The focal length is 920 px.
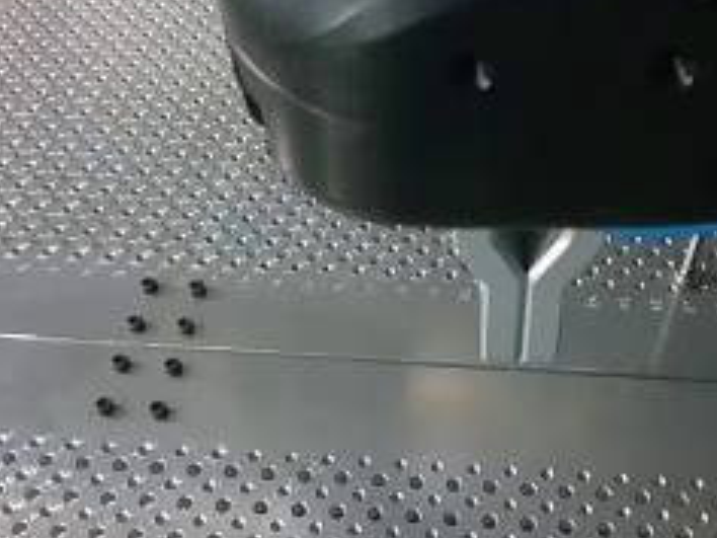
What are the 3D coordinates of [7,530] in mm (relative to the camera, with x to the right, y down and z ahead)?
(-178, 134, 488)

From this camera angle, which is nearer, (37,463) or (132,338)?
(37,463)

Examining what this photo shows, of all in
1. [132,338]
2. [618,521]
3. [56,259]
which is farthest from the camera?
[56,259]

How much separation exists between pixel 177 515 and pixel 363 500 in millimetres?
96

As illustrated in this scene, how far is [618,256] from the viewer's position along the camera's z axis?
58.9cm

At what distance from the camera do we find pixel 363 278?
1.931 feet

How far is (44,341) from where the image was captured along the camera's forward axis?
1.868 ft

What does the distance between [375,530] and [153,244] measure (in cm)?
25.4

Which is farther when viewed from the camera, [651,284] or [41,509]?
[651,284]

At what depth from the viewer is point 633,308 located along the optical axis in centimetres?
55.9

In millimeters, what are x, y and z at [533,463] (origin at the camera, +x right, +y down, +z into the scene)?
(95, 106, 492)

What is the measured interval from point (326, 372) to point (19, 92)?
36.0 cm

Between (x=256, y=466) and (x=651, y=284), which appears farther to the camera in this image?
(x=651, y=284)

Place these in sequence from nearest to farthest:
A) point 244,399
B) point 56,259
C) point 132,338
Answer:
point 244,399
point 132,338
point 56,259

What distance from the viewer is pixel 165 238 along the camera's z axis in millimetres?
622

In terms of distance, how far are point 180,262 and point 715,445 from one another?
34.6 cm

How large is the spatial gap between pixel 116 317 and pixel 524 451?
260 millimetres

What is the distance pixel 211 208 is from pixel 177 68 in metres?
0.162

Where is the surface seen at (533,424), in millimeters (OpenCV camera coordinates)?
(98, 87, 509)

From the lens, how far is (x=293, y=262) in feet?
1.973

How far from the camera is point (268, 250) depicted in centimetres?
61.0

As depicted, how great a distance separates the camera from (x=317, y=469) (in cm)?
49.8

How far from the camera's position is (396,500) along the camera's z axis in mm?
487
